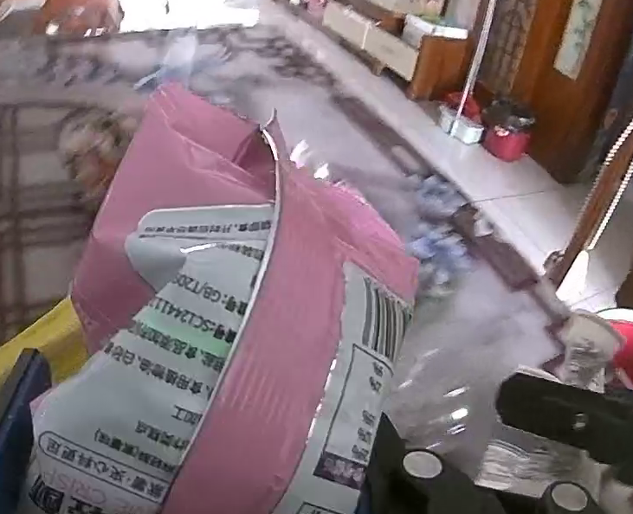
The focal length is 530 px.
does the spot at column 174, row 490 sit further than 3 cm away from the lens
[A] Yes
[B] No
A
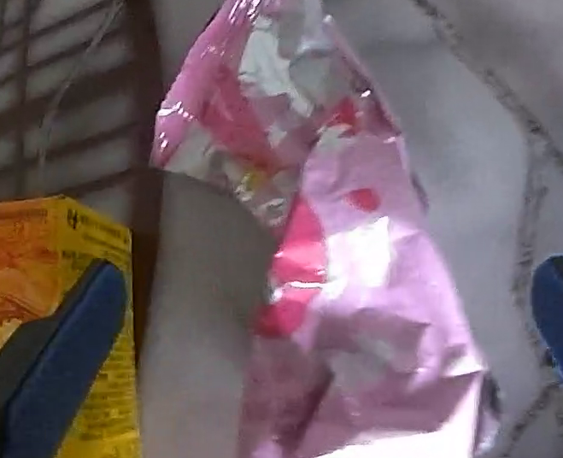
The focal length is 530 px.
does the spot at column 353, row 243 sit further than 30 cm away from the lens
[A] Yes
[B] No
B
